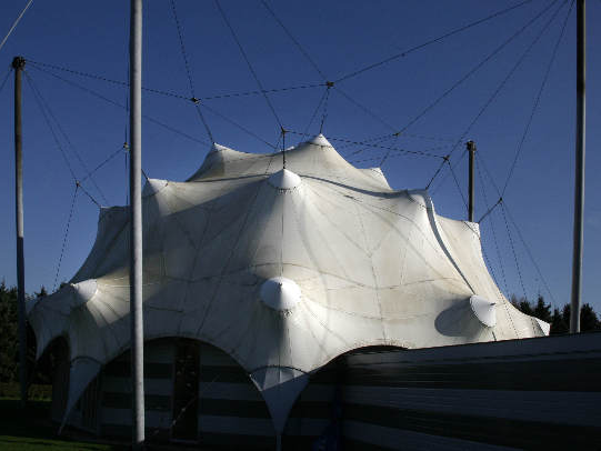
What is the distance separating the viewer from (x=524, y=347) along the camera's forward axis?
357 inches

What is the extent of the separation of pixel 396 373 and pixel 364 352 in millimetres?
2703

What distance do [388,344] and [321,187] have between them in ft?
19.5

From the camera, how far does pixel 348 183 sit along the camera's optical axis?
68.1 ft

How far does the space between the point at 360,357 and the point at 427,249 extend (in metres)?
5.12

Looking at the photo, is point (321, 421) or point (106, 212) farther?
point (106, 212)

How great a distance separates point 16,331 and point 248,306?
109ft

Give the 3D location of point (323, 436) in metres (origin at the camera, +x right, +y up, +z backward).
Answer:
(0.53, -4.81, -14.57)

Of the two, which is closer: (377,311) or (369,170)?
(377,311)

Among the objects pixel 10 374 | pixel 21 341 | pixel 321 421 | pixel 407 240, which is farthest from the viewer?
pixel 10 374

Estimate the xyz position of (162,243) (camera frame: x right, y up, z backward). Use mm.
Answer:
(-3890, -517, -17976)

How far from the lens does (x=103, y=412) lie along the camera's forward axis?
16.9 metres

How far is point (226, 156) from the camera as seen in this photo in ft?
76.7

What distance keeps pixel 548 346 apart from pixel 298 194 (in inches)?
397

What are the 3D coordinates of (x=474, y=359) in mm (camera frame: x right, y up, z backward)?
(2771, -2127, -10150)

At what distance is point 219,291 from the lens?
16.2 m

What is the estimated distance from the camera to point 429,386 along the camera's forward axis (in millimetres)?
11421

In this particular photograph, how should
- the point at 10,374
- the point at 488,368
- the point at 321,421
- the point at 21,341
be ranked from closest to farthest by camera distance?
1. the point at 488,368
2. the point at 321,421
3. the point at 21,341
4. the point at 10,374

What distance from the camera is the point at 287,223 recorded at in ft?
56.6

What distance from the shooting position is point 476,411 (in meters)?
9.89

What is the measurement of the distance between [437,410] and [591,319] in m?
35.0

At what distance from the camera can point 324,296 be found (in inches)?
624

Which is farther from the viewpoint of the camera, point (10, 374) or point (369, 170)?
point (10, 374)
